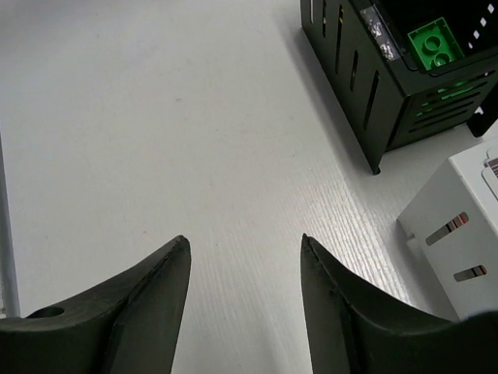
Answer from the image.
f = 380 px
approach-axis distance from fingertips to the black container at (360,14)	17.5 centimetres
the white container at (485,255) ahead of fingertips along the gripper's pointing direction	3.2 centimetres
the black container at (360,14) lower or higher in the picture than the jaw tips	higher
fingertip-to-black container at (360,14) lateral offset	right: 7.2 centimetres
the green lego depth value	31.1 centimetres
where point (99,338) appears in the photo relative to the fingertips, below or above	below
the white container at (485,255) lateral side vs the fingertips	right
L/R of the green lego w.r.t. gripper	right
